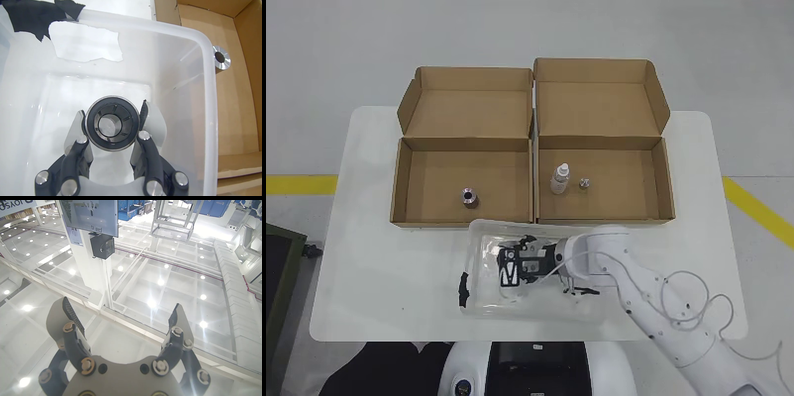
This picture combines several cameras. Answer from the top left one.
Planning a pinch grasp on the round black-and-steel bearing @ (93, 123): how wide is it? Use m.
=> Approximately 0.049 metres.
